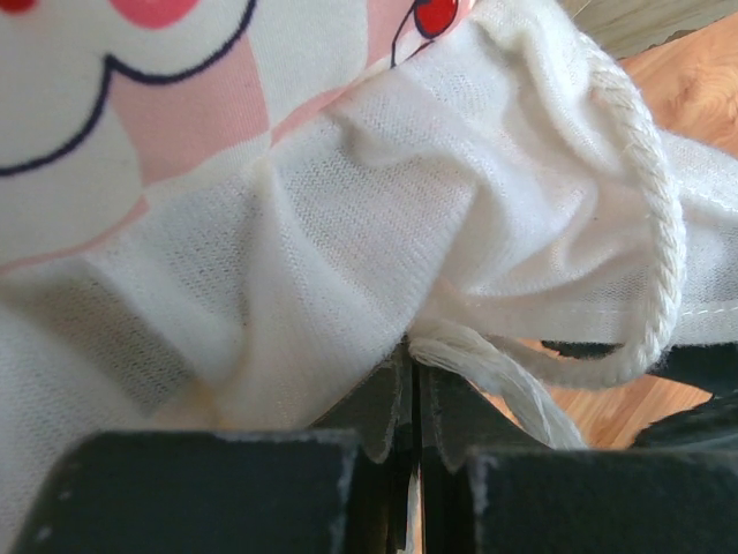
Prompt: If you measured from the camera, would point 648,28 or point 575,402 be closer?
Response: point 648,28

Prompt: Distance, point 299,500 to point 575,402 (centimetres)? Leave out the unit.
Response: 28.7

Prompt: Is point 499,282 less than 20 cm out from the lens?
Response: yes

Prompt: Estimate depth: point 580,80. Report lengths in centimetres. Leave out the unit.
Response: 8.8

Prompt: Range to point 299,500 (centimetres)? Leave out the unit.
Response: 3.2

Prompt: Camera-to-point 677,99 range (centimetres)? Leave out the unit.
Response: 31.5

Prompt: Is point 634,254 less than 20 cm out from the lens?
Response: yes

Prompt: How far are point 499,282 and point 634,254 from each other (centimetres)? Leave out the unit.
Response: 2.5

